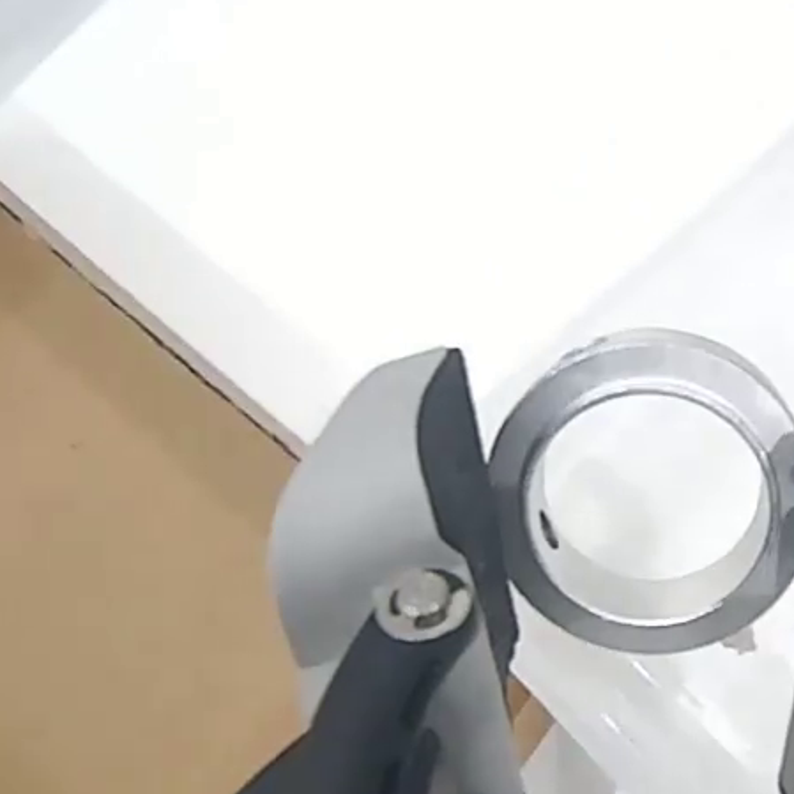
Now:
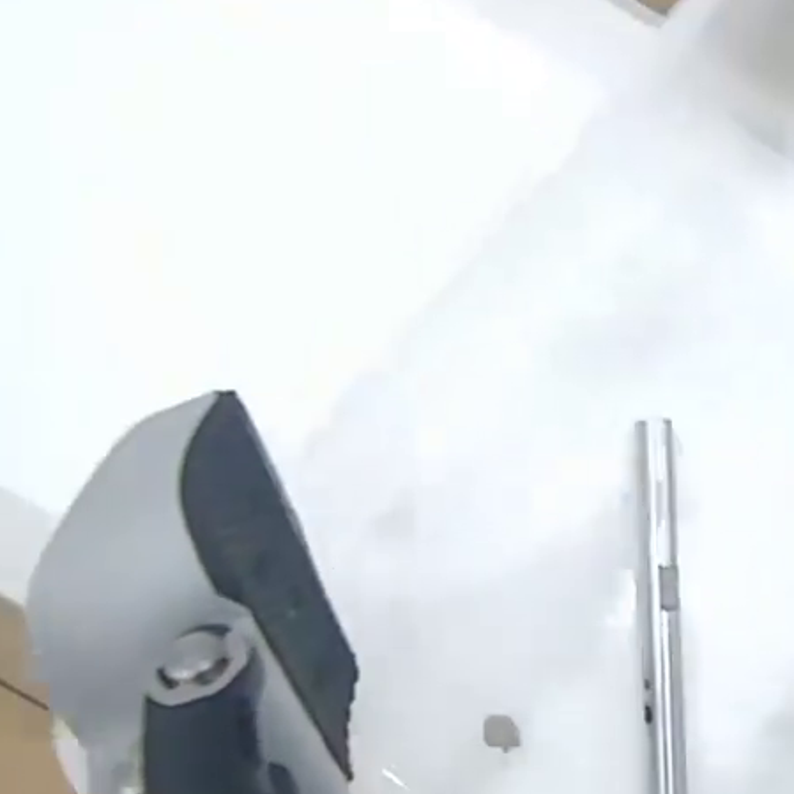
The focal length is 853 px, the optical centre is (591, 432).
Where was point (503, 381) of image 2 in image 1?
[770, 294]
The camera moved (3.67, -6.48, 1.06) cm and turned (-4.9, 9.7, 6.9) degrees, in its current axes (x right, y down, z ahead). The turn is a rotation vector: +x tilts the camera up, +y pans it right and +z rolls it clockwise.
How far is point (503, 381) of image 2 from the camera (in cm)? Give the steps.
In image 1: (770, 294)
Lens distortion: small
Corrected for the turn = (770, 294) rotated by (4.9, -9.7, -6.9) degrees = (603, 209)
Disparity in y = 209 − 381 = -172 px
Pixels from centre = 209 − 432 = -223 px
Depth = (focal length × move down − pixels from centre × move ahead) / disparity = (853 × (-6.48) − (-223) × 1.06) / (-172) = (-5527.44 − (-236.38)) / (-172) = -5291.06 / (-172) = 30.8 cm
